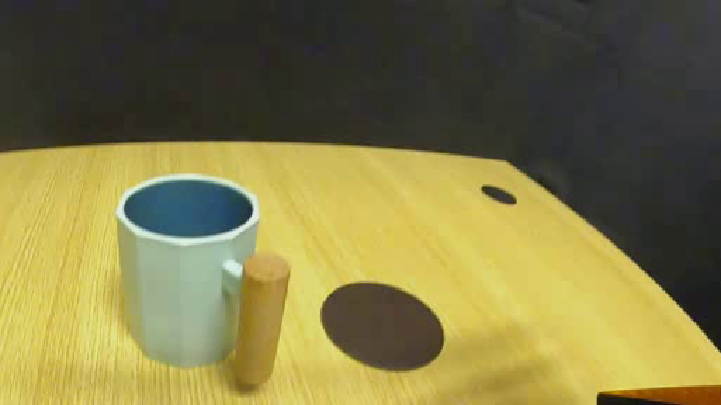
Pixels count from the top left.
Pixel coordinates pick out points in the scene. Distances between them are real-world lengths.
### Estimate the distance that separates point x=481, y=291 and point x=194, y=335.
9.9 inches.

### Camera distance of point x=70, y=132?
19.9 inches.

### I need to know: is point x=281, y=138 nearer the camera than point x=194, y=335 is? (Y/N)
N.

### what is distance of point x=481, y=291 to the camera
14.9 inches.

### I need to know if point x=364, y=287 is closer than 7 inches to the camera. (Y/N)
N.

